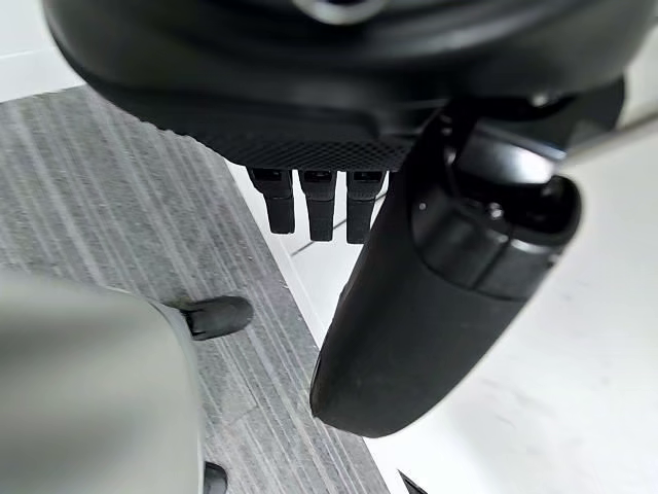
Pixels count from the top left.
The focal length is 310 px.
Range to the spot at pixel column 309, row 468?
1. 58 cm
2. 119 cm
1
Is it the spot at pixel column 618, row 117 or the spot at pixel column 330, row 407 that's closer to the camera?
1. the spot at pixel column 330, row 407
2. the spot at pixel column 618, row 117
2
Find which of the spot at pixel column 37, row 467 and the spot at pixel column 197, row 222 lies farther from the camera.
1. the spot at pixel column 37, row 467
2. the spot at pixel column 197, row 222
2
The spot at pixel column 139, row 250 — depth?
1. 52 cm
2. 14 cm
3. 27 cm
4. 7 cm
1
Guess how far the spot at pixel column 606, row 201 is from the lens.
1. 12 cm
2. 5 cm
1
